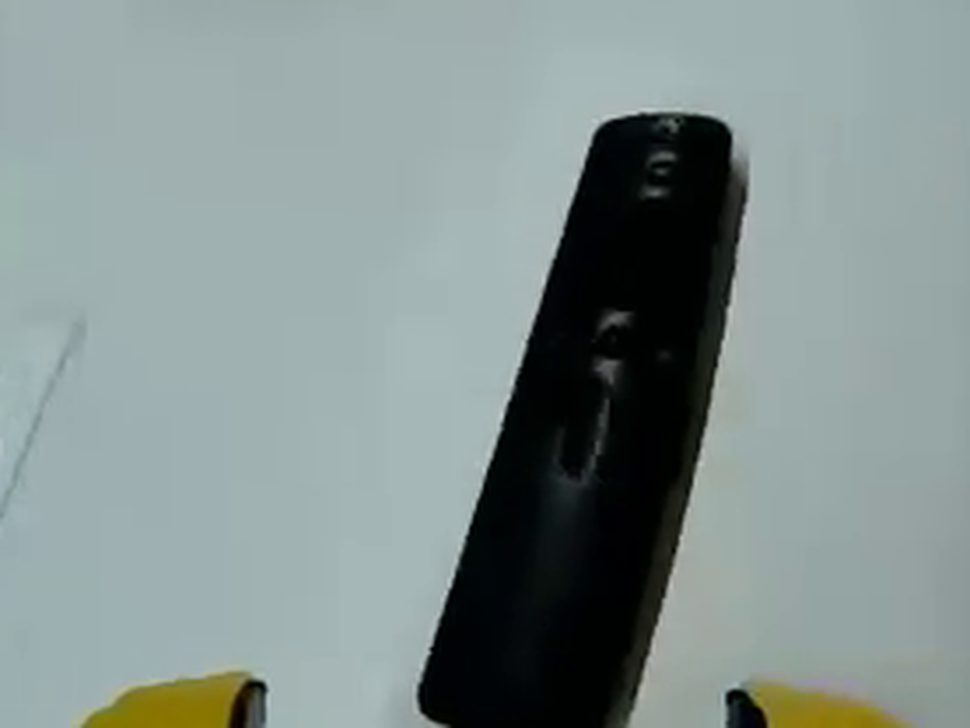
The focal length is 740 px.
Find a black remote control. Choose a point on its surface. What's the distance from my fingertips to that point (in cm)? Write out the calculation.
Where the fingertips would meet: pixel (492, 601), depth ≈ 12.4 cm
Black remote control: pixel (534, 642), depth ≈ 13.7 cm
Forward = object depth - fingertip depth = 13.7 - 12.4 = 1.3 cm
Right of the fingertips ≈ 0.8 cm
Down from the fingertips ≈ 1.4 cm
Straight-line distance = √(forward² + right² + down²) = √(1.3² + 0.8² + 1.4²) = 2.1 cm
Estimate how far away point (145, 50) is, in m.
0.332
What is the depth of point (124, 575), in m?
0.186
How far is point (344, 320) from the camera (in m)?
0.204
